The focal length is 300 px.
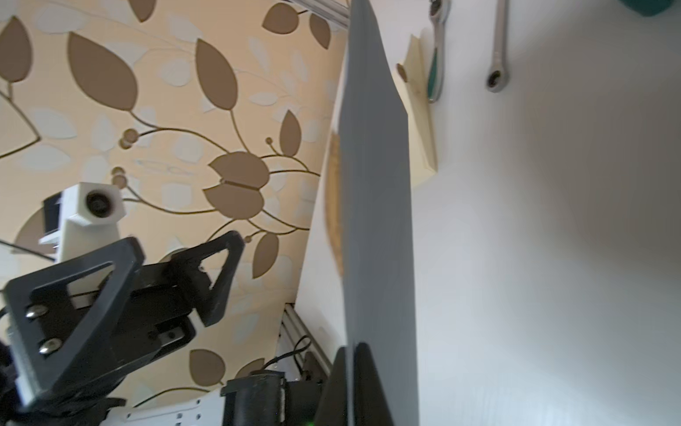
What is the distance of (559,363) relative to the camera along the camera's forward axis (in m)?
0.209

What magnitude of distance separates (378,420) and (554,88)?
27.8 cm

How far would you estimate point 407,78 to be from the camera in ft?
1.203

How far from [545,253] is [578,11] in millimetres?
187

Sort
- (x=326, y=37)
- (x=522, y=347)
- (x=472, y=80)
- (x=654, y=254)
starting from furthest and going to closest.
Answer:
1. (x=326, y=37)
2. (x=472, y=80)
3. (x=522, y=347)
4. (x=654, y=254)

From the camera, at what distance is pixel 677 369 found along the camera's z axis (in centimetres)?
15.8

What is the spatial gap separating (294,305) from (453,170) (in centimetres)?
59.7

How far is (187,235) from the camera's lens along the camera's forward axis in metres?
0.683

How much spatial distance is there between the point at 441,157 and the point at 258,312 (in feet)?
2.014

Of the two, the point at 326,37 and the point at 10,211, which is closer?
the point at 10,211

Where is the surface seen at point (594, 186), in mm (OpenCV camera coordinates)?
(181, -18, 203)

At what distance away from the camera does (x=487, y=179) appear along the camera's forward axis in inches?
11.22

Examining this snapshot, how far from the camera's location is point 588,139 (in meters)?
0.210

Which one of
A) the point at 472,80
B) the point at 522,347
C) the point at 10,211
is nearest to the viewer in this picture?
the point at 522,347

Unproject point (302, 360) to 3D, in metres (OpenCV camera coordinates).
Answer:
(-0.077, 0.281, 0.625)

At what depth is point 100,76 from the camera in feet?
1.922

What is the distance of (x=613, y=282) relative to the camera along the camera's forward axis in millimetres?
187

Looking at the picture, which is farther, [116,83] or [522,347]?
[116,83]

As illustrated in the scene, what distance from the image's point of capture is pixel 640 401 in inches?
6.68

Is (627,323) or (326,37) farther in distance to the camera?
(326,37)

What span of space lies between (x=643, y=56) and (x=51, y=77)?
2.760 ft

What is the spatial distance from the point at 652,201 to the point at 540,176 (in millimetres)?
72

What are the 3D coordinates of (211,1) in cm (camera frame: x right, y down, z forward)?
(-29.2, -44.7, 65.4)
